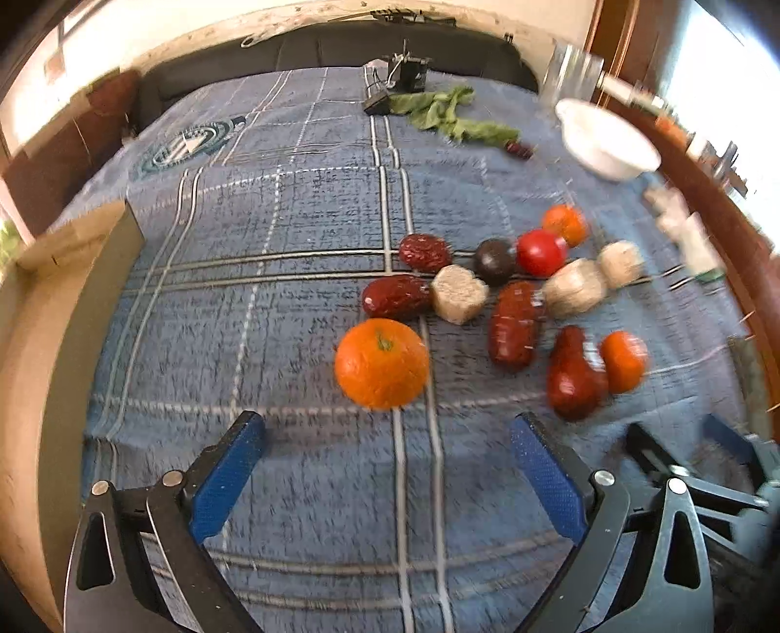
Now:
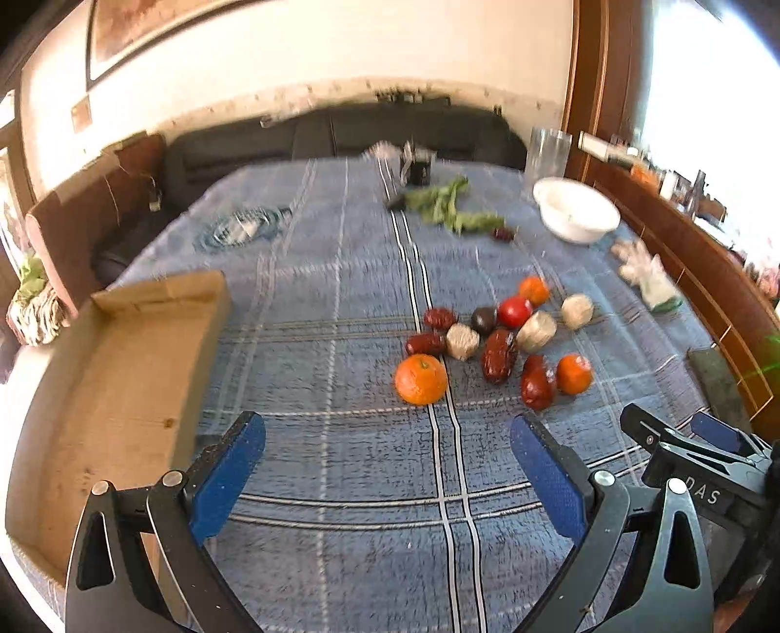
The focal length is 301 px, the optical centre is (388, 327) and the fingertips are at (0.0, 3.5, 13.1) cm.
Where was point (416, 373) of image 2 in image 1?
[370, 360]
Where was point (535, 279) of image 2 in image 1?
[564, 209]
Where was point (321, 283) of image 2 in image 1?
[255, 200]
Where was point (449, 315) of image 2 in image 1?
[439, 249]
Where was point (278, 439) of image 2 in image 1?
[164, 452]
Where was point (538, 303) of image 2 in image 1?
[573, 243]
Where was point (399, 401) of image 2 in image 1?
[343, 397]
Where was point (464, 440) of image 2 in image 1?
[449, 474]
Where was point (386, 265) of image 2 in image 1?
[349, 172]
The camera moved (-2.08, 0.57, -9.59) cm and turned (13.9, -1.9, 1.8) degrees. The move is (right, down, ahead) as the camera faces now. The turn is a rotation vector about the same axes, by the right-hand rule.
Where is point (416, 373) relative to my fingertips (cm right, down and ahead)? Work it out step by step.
In image 1: (370, 360)
Lens distortion: small
Without the rotation = (370, 360) rotated by (-13.9, 1.9, -1.8) degrees = (382, 438)
Disparity in y = 438 − 373 = 65 px
Pixels from centre = 438 − 327 = 111 px
Depth = (focal length × move down − pixels from centre × move ahead) ÷ disparity = (301 × 0.57 − 111 × (-9.59)) ÷ 65 = (171.57 − (-1064.49)) ÷ 65 = 1236.06 ÷ 65 = 19.0 cm
Right of the camera = (x − centre x) × depth ÷ focal length = (416 − 388) × 19.0 ÷ 301 = 1.8 cm
Down from the camera = (y − centre y) × depth ÷ focal length = (373 − 327) × 19.0 ÷ 301 = 2.9 cm
From the fingertips = (right, down, depth) − fingertips = (1.8, 2.9, 19.0) − (0.0, 3.5, 13.1) = (1.8, -0.6, 5.9) cm
Between the fingers? no
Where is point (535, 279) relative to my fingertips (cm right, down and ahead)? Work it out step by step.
In image 1: (564, 209)
Lens distortion: too large to triangulate
Depth by eye ≈ 27.3 cm
Right of the camera ≈ 14.7 cm
Down from the camera ≈ -4.8 cm
From the fingertips = (right, down, depth) − fingertips = (14.7, -4.8, 27.3) − (0.0, 3.5, 13.1) = (14.7, -8.3, 14.2) cm
Between the fingers? no
